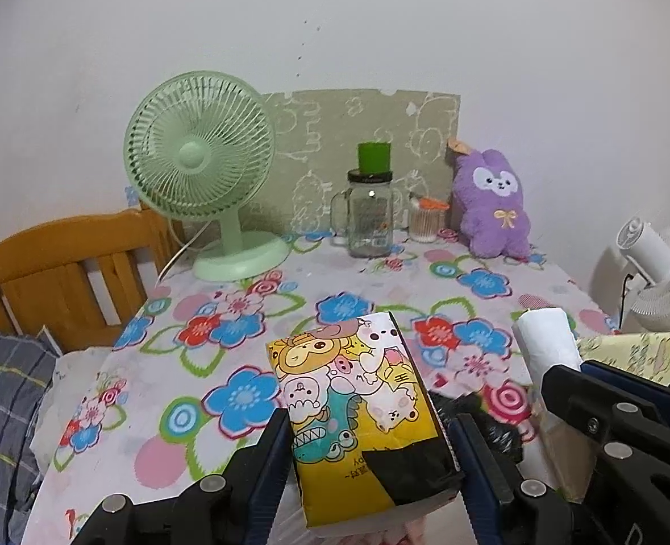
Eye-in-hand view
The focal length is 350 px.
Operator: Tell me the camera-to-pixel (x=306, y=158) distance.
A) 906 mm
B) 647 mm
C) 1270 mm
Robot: B)
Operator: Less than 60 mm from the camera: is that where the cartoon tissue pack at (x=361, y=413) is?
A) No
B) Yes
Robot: A)
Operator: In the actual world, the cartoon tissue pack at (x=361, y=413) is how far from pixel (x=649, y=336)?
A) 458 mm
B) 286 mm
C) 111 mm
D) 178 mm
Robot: B)
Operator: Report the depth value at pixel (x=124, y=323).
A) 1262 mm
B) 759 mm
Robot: B)
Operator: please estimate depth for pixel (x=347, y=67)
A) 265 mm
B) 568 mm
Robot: B)
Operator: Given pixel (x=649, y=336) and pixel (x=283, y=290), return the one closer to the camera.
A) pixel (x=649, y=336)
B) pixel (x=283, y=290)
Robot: A)
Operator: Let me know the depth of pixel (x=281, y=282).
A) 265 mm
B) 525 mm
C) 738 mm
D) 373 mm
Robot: B)
